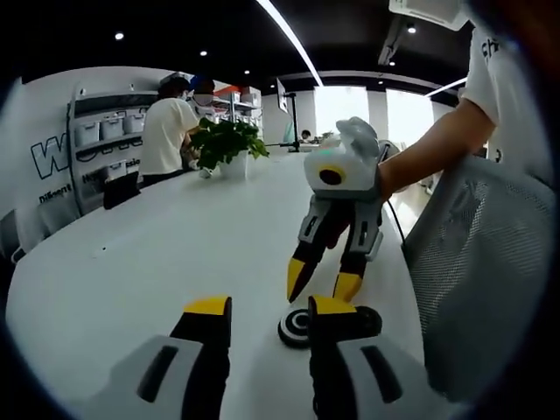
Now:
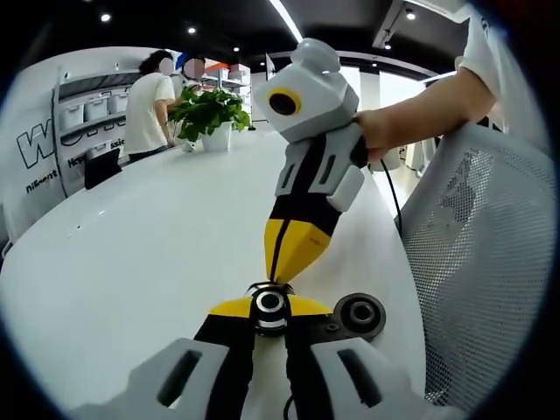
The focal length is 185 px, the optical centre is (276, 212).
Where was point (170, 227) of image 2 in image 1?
[202, 255]
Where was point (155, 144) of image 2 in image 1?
[171, 167]
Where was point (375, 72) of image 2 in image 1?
[382, 89]
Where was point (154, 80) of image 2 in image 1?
[171, 105]
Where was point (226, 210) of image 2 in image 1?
[253, 240]
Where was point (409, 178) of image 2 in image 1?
[419, 194]
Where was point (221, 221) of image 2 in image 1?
[251, 251]
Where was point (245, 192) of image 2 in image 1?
[268, 224]
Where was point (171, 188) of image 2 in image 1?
[196, 216]
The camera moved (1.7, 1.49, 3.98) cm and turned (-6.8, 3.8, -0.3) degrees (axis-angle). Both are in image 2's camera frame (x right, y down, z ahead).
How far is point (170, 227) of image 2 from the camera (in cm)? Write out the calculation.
In image 1: (202, 255)
Lens distortion: too large to triangulate
Depth: about 24.3 cm
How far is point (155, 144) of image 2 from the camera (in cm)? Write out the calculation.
In image 1: (171, 167)
Lens distortion: too large to triangulate
Depth: about 109.6 cm
